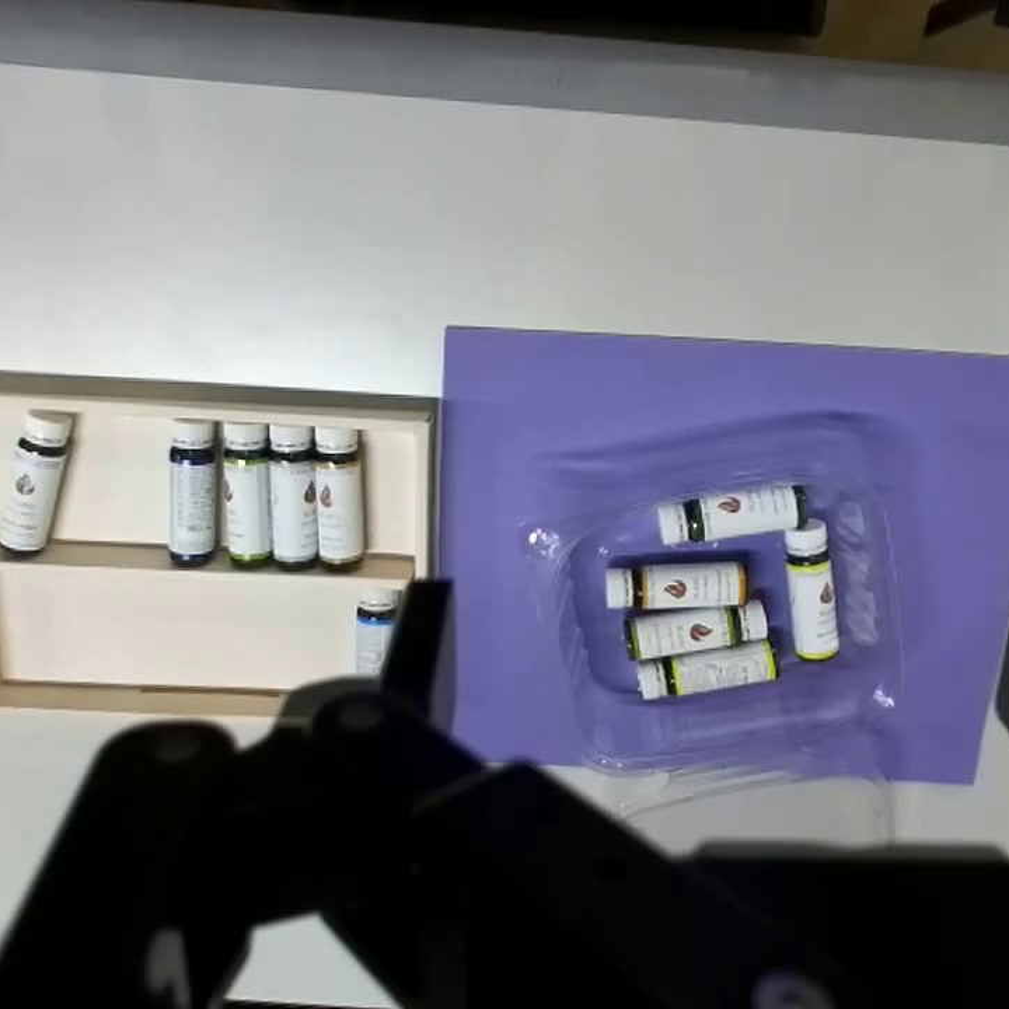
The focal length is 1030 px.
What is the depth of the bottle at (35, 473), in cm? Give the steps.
True size ≈ 8.4 cm
Edges: (16, 558), (49, 412)
Size in the image = √((49 - 16)² + (558 - 412)²) = 150 px
Distance from the camera = focal length · true size / size in the image = 1030 · 8.4 / 150 = 57.7 cm
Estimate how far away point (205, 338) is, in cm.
54.1
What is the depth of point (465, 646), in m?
0.598
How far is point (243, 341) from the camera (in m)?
0.542
